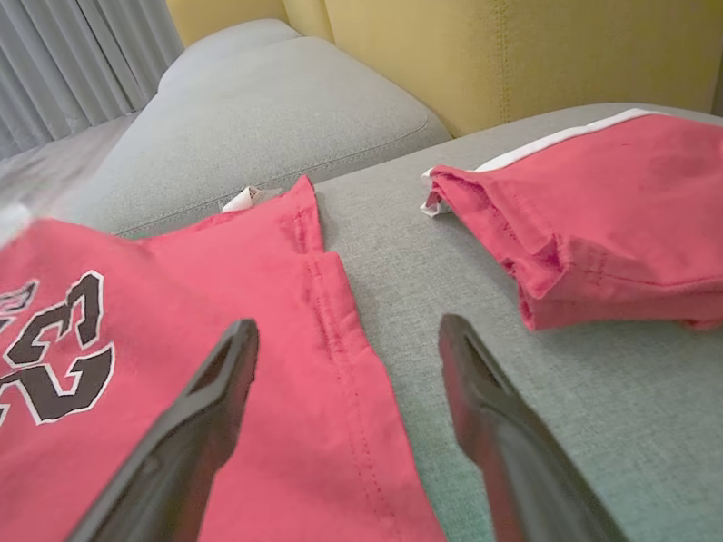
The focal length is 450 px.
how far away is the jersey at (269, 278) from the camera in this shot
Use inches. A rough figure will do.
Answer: ~9 in
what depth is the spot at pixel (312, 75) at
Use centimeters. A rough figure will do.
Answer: ~81 cm
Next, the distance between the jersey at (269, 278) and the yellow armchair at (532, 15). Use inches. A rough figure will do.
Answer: ~17 in
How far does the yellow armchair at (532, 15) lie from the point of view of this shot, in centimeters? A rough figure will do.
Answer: ~48 cm
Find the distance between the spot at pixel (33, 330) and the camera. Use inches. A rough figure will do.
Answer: ~10 in
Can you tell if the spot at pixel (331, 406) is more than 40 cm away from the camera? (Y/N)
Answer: N
